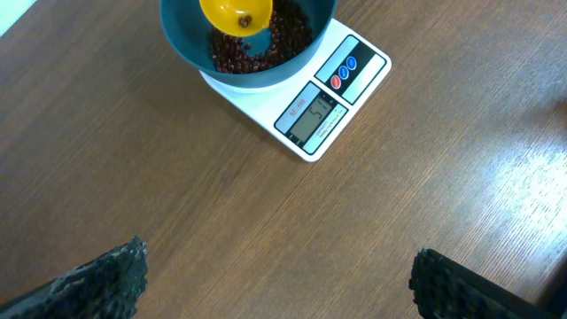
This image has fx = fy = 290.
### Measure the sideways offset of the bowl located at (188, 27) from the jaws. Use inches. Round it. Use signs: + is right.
-4

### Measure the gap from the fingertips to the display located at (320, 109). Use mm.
247

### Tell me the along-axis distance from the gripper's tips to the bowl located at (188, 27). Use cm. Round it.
26

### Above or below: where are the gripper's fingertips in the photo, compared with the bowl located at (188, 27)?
below

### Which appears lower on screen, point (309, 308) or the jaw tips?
point (309, 308)

